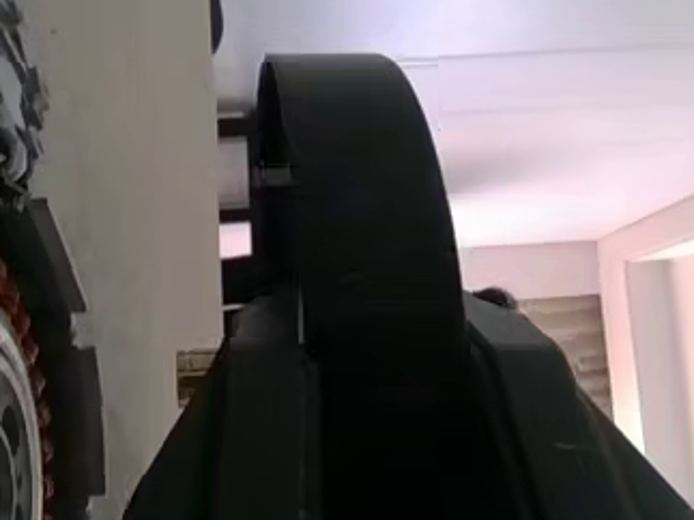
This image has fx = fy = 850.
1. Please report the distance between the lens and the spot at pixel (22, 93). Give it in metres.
Roughly 0.151 m from the viewpoint.
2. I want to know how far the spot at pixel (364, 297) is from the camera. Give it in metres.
0.081 m, roughly.
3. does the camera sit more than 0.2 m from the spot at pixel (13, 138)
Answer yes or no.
No.
